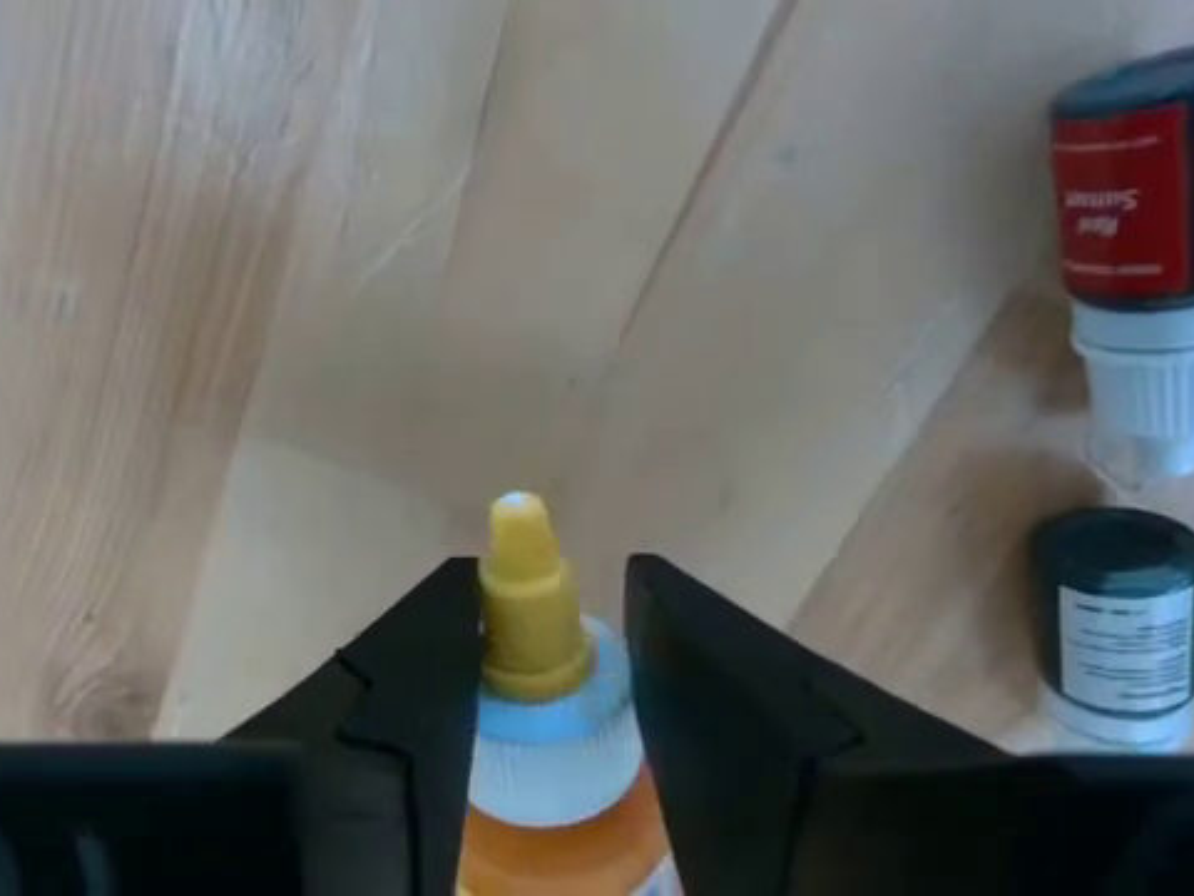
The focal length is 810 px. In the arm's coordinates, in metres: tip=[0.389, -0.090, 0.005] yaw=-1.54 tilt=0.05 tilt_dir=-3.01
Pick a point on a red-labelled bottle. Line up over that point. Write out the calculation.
Red-labelled bottle: at (1165, 250)
Spot straight below the gripper: (559, 596)
Gap right in the image ≈ 0.062 m
Gap up in the image ≈ 0.047 m
Image right, in the arm's axes = (cos(yaw), sin(yaw)) = (cos(-1.54), sin(-1.54)) = (0.031, -1.000)
Image up, in the arm's axes = (-sin(yaw), cos(yaw)) = (1.000, 0.031)
Move = gap right × image right + gap up × image up = 0.062 × (0.031, -1.000) + 0.047 × (1.000, 0.031) = (0.049, -0.061) m
New position = tip + move = (0.389, -0.090) + (0.049, -0.061) = (0.438, -0.151) m
Length of the move = √(0.049² + (-0.061)²) = 0.078 m
Already lined up (within 0.02 m)? 0.078 ≥ 0.02, so no
